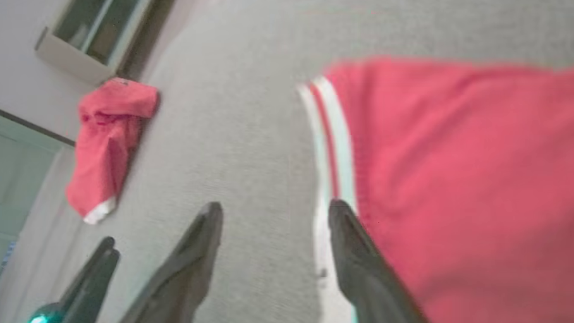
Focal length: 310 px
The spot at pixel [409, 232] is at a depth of 5.6 inches.
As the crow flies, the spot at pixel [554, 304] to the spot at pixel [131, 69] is 92.2 inches.
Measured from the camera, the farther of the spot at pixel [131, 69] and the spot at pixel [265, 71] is the spot at pixel [131, 69].
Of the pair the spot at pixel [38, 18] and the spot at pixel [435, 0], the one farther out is the spot at pixel [38, 18].
